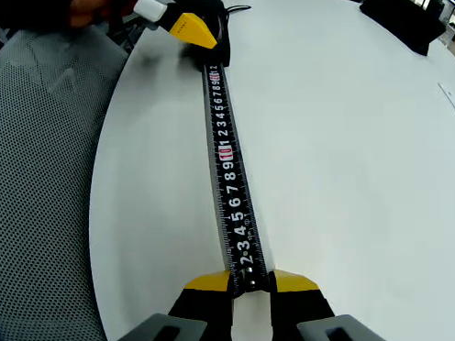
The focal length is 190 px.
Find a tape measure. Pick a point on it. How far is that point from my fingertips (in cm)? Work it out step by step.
Where the fingertips would meet: at (251, 269), depth ≈ 12.5 cm
Tape measure: at (237, 225), depth ≈ 12.2 cm
Ahead = object depth - fingertip depth = 12.2 - 12.5 = -0.3 cm
Right of the fingertips ≈ -1.0 cm
Down from the fingertips ≈ -3.3 cm
Distance = √(ahead² + right² + down²) = √((-0.3)² + (-1.0)² + (-3.3)²) = 3.5 cm
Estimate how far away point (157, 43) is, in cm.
25.1
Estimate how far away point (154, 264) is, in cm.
12.9
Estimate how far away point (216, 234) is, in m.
0.137
